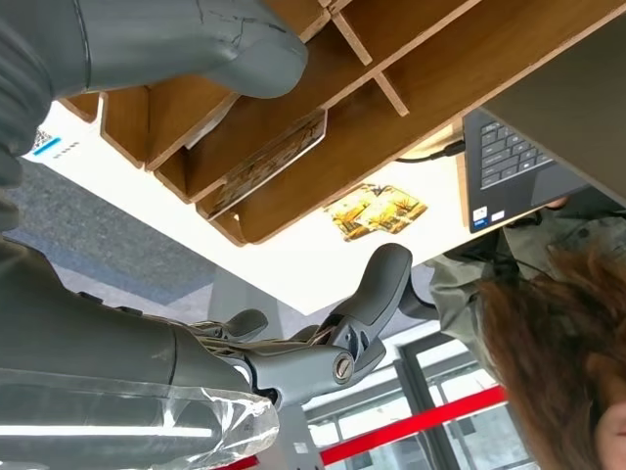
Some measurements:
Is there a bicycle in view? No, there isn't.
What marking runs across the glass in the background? A red stripe
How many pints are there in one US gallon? Eight pints
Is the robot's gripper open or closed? Open
What's the distance to the surface at (x=195, y=172) from the camera position? about 20.0 centimetres
Estimate the distance between the camera and the tray at (x=383, y=117). about 18.6 centimetres
Guess how far the surface at (x=170, y=179) is from the lens. about 19.2 centimetres
